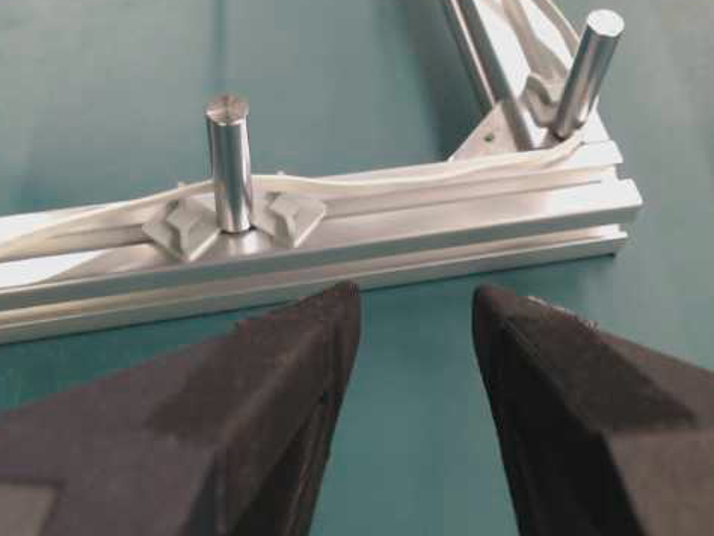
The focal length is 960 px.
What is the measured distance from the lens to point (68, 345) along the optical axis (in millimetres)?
314

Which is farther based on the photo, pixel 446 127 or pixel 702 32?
pixel 702 32

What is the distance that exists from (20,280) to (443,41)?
0.669ft

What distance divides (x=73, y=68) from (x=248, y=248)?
131 mm

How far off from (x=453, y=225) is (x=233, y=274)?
7.5cm

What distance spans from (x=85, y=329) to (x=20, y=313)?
0.069ft

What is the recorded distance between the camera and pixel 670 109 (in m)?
0.39

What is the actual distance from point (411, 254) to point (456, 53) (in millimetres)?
118

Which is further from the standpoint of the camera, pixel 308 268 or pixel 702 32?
pixel 702 32

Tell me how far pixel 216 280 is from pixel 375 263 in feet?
0.17

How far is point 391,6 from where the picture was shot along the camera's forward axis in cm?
41.7

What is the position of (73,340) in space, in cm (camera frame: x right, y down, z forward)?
(-9.3, 2.4, 31.6)

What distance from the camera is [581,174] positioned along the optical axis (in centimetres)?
33.8

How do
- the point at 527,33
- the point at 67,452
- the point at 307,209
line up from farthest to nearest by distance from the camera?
the point at 527,33 > the point at 307,209 > the point at 67,452

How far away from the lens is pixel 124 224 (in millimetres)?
311

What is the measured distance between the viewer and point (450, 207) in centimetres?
32.7

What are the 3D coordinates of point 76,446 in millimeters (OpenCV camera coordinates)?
(-23, 15, 80)

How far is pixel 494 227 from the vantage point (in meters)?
0.32

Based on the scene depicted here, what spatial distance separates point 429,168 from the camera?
13.02 inches

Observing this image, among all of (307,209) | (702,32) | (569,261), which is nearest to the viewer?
(307,209)

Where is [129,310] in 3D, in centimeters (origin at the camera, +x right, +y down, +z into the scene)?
(-7.4, 1.4, 31.2)

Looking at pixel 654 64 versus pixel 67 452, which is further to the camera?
pixel 654 64

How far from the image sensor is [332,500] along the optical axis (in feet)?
0.95
